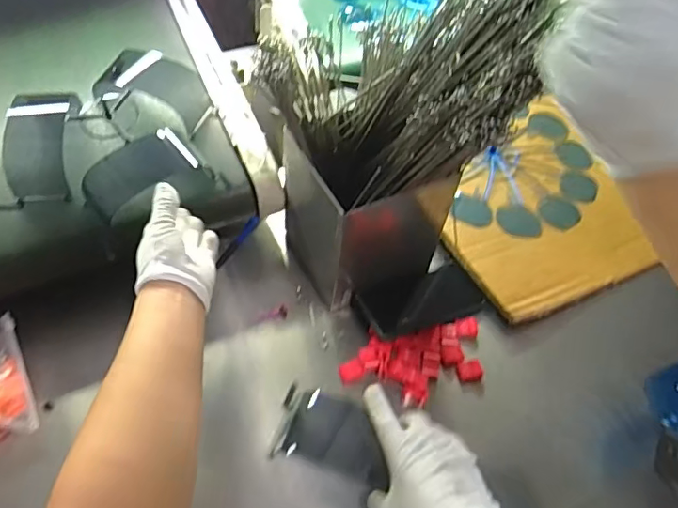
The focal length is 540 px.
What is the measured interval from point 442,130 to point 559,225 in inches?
14.70

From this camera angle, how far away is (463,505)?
0.478m

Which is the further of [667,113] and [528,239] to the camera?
[528,239]

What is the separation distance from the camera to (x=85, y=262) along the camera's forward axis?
2.106ft

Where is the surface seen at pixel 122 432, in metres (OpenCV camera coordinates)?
(-0.147, 0.120, 0.365)

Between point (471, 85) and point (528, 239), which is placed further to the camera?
point (528, 239)

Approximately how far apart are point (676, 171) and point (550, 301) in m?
0.449

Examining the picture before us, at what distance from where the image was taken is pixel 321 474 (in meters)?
0.601

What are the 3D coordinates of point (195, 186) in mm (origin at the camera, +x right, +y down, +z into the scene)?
(-188, -89, 680)

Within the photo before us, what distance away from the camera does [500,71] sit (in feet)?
1.578

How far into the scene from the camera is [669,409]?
600 millimetres

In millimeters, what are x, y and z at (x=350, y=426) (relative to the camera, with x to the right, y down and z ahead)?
(10, 192, 629)

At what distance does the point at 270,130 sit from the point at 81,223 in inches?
11.57

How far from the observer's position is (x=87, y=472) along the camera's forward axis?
0.340 meters

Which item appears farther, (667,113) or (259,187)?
(259,187)

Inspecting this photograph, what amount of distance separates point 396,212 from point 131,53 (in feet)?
1.462

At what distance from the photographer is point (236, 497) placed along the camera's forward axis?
747 mm

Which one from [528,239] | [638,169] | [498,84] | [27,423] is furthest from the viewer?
[528,239]

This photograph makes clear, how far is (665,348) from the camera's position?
0.632 m

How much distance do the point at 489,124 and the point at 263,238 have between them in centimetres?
39.7

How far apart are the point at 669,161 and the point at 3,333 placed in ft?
2.230

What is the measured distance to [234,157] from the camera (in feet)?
2.321

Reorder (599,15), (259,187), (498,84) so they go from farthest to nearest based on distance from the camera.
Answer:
(259,187) → (498,84) → (599,15)
